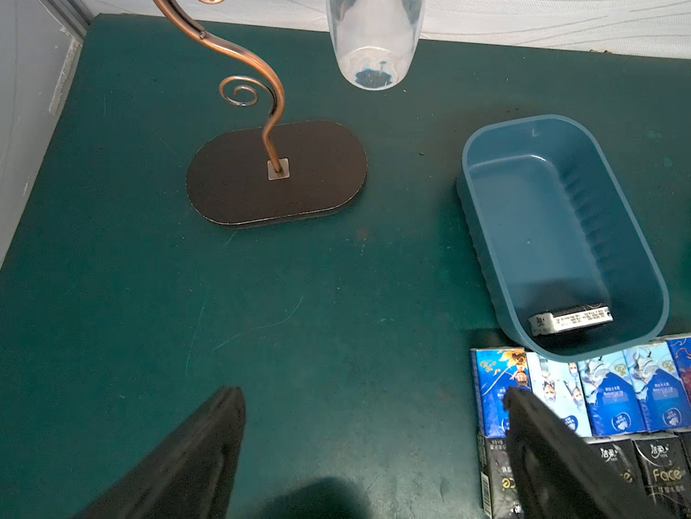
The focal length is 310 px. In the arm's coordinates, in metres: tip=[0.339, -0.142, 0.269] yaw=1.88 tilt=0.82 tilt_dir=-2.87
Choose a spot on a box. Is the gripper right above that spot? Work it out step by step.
Box: pixel (634, 258)
Going straight down, the gripper lands at: (364, 370)
Offset right in the picture ~ 0.277 m
Offset up in the picture ~ 0.102 m
Picture right, in the arm's axes = (cos(yaw), sin(yaw)) = (cos(1.88), sin(1.88)) = (-0.304, 0.953)
Picture up, in the arm's axes = (-sin(yaw), cos(yaw)) = (-0.953, -0.304)
Move = offset right * picture right + offset up * picture up = 0.277 * (-0.304, 0.953) + 0.102 * (-0.953, -0.304) = (-0.181, 0.233) m
Goal = tip + move = (0.339, -0.142) + (-0.181, 0.233) = (0.158, 0.091) m
Length of the move = sqrt((-0.181)**2 + 0.233**2) = 0.295 m
Lined up (within 0.02 m)? 0.295 >= 0.02, so no
